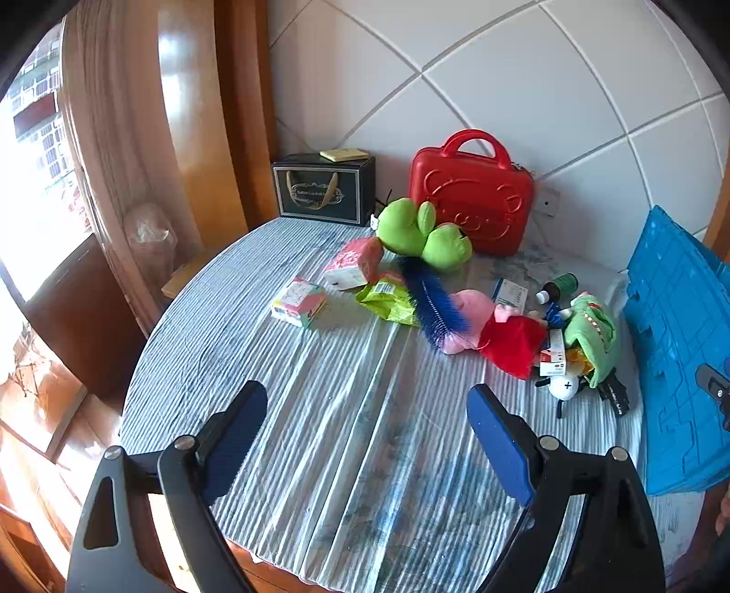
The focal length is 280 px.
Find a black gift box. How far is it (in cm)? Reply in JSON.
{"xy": [324, 189], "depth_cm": 67.6}
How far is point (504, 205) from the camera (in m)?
0.518
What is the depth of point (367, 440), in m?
0.339
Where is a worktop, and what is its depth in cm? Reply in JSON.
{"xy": [347, 456], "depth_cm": 32.4}
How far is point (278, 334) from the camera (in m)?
0.476
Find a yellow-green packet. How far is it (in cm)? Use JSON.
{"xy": [388, 300], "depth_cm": 47.9}
